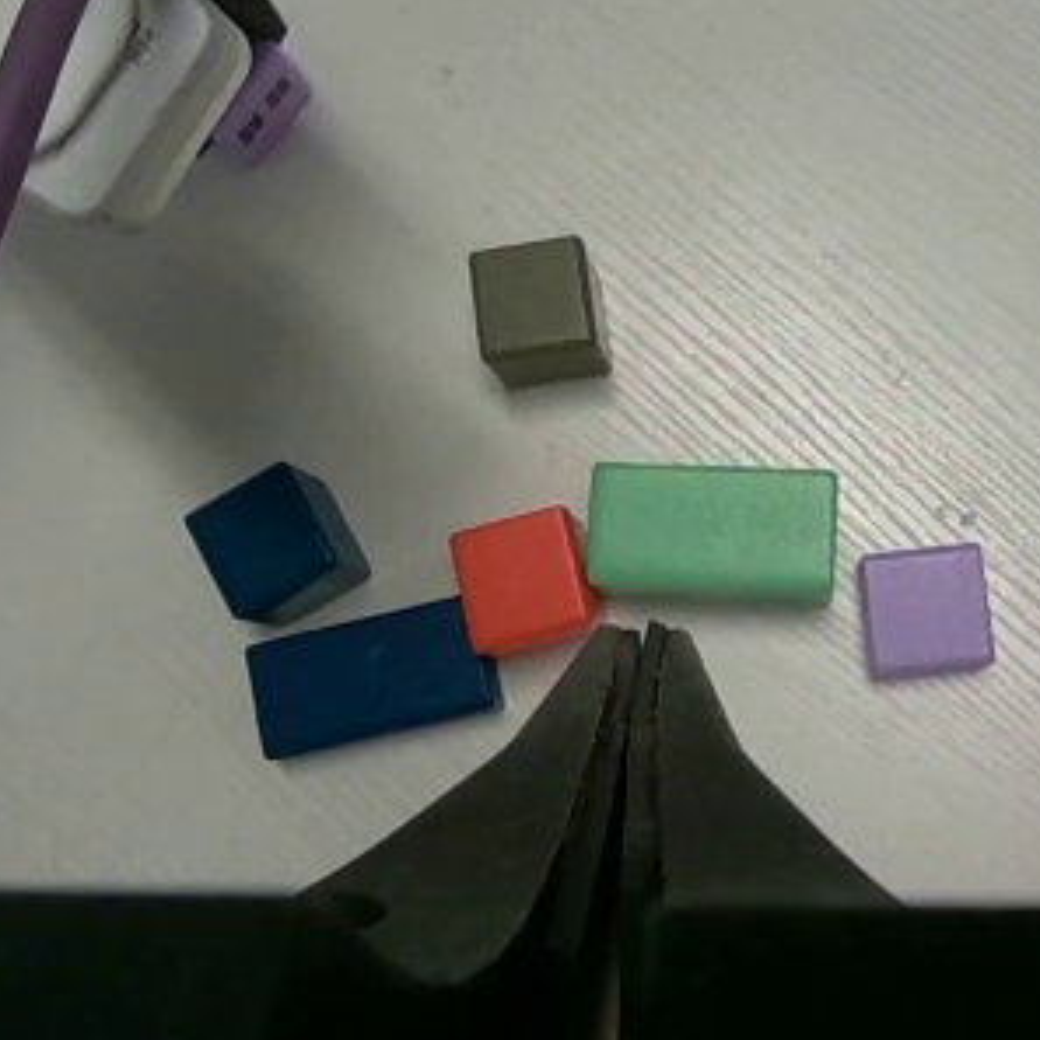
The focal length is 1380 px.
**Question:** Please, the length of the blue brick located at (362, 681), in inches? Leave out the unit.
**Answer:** 2.2

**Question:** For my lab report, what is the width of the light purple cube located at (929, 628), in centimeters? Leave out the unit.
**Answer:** 3.1

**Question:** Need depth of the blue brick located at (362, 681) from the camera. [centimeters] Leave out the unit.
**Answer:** 34.0

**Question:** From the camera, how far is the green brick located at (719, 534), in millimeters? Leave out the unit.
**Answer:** 326

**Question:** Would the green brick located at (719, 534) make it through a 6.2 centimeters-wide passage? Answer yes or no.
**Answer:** yes

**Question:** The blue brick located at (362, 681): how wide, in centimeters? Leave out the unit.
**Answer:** 2.9

